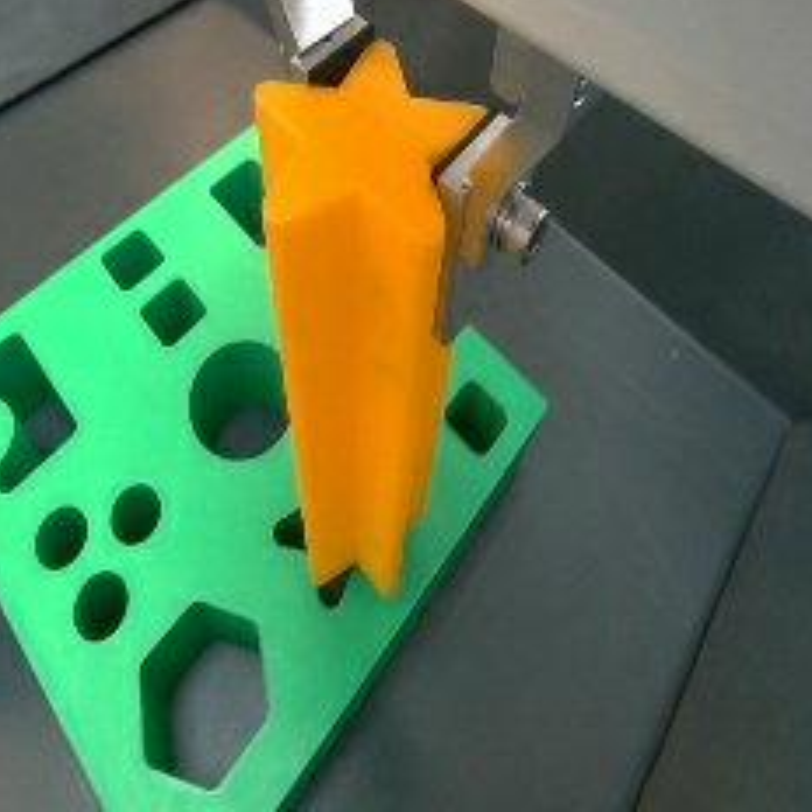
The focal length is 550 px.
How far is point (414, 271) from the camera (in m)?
0.11
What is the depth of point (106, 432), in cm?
25.7
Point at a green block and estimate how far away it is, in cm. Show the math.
Pixel: (110, 453)
Endpoints: (7, 316), (388, 656)
Apparent span = √((388 − 7)² + (656 − 316)²) = 511 px
Real span ≈ 23.0 cm
Depth = focal length × real span / apparent span = 550 × 23.0 / 511 = 24.8 cm
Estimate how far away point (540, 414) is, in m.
0.28
